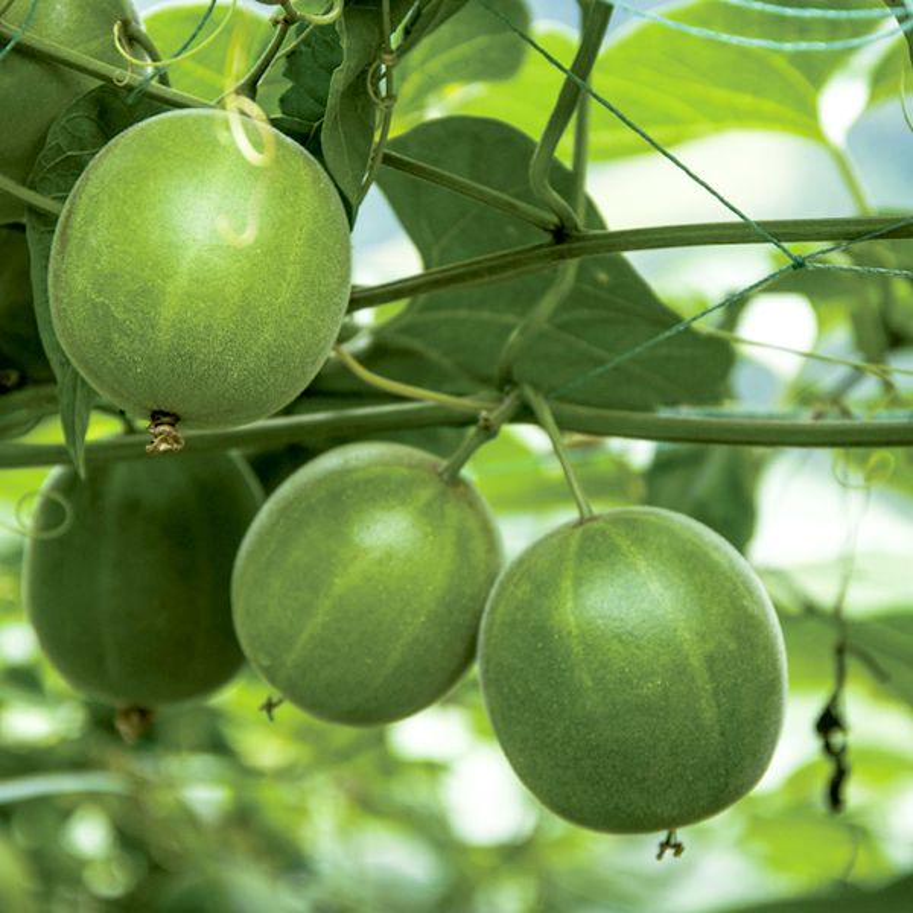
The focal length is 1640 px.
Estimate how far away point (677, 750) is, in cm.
31.6
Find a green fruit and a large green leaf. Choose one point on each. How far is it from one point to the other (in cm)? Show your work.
Green fruit: at (635, 671), depth ~ 31.5 cm
Large green leaf: at (58, 186), depth ~ 31.1 cm
Offset in the image plane ~ 14.3 cm
Depth offset = 31.5 - 31.1 = 0.4 cm
Distance = sqrt(offset in the image plane**2 + depth offset**2) = sqrt(14.3**2 + 0.4**2) = 14.3 cm
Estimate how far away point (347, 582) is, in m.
0.34
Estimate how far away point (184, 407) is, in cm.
27.6
